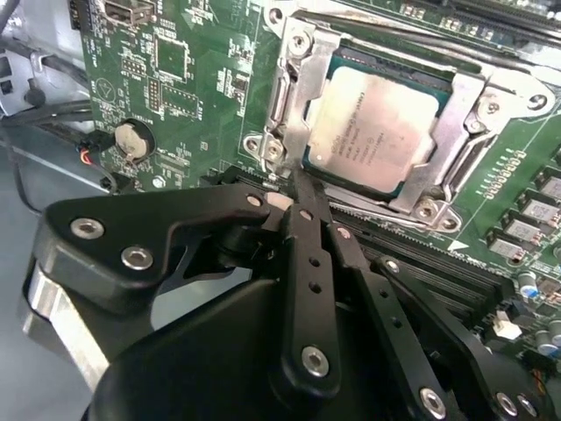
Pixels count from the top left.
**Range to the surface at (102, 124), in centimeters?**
Around 19.4 cm.

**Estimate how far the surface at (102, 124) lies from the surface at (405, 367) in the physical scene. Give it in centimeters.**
It comes to 19.3 cm.

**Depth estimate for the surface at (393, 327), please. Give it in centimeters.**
The camera is 8.1 cm from the surface at (393, 327).

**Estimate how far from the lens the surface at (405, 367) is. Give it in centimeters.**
Close to 7.1 cm.

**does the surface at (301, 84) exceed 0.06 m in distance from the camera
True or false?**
True.

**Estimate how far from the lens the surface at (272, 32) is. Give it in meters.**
Approximately 0.132 m.

